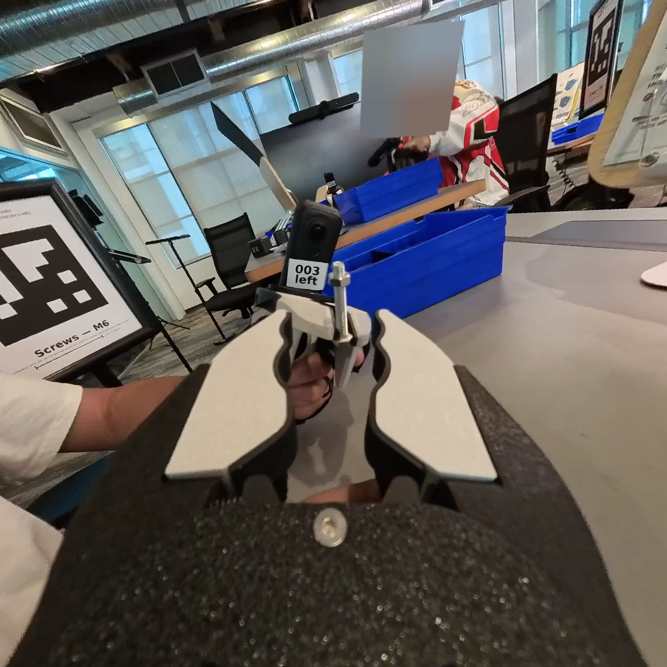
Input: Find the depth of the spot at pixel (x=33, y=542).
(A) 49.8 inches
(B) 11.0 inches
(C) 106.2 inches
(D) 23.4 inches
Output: (B)
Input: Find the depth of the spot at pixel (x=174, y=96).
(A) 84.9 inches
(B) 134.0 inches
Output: (B)
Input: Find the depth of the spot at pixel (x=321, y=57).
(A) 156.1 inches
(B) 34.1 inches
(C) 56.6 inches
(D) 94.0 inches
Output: (A)
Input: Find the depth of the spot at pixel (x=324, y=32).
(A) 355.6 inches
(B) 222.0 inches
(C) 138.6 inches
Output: (C)
